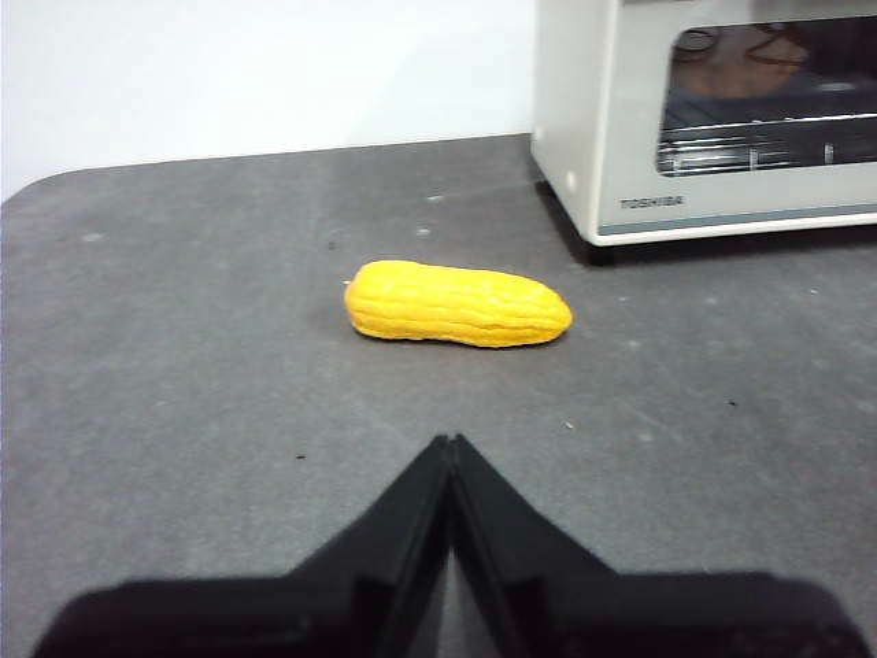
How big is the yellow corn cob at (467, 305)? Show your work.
Actual span: about 13.4 cm
Endpoints: (345, 295), (572, 314)
Span in pixels = sqrt((572 - 345)^2 + (314 - 295)^2) = 228 px
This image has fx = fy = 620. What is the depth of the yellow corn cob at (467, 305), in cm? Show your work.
Depth = focal length * actual span / span in pixels = 620 * 13.4 / 228 = 36.4 cm
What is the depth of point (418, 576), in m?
0.09
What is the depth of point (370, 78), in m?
0.70
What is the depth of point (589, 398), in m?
0.33
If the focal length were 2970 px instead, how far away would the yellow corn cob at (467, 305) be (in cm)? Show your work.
Depth = focal length * actual span / span in pixels = 2970 * 13.4 / 228 = 174.6 cm
